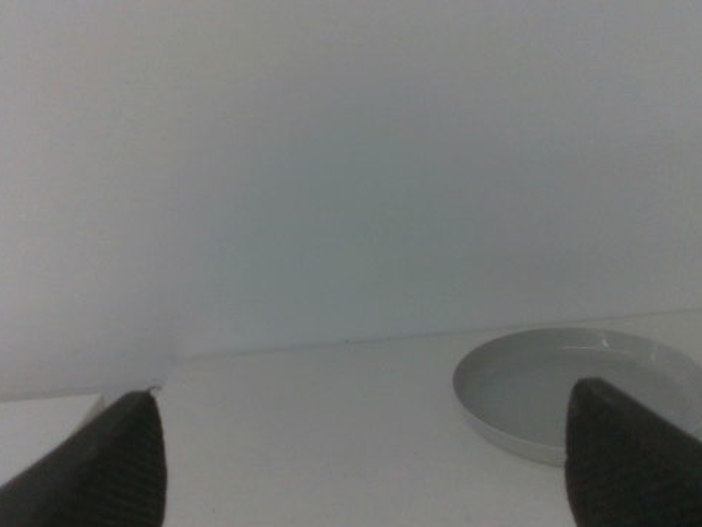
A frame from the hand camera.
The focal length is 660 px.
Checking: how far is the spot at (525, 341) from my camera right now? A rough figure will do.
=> Approximately 59 centimeters.
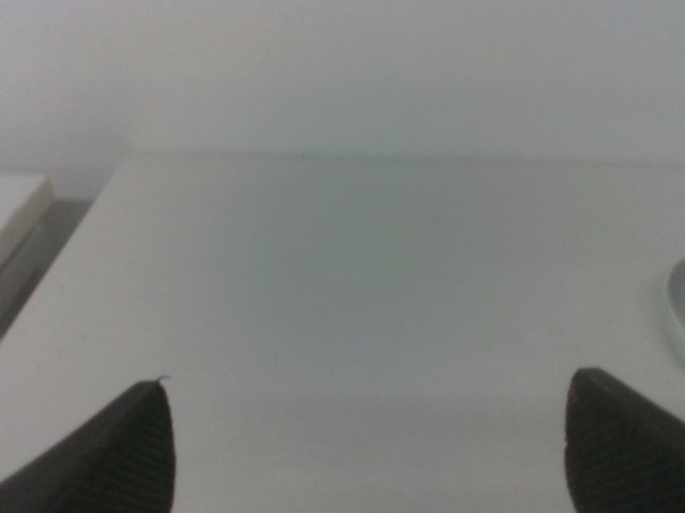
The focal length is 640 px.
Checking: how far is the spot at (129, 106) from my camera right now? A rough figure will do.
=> Approximately 61 centimeters.
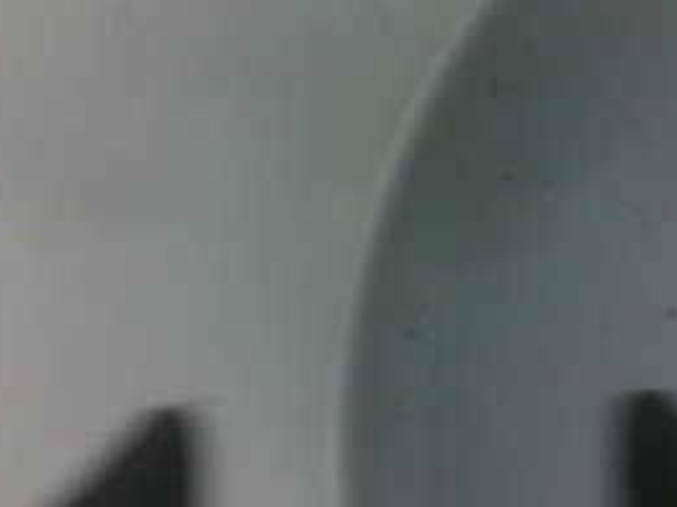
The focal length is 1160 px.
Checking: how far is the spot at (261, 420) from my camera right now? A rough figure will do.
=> Approximately 16 centimeters.
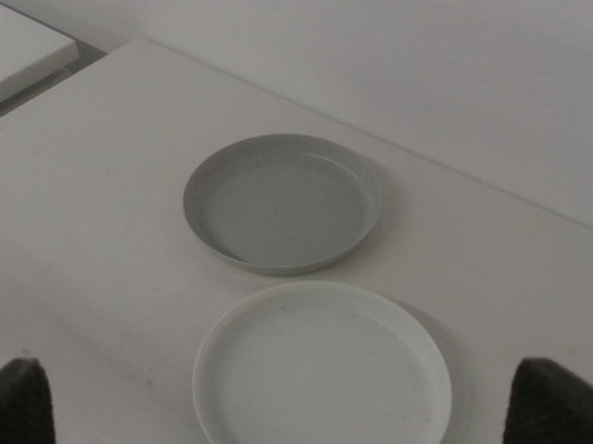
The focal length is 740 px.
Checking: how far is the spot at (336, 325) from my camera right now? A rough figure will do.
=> Approximately 60 centimeters.
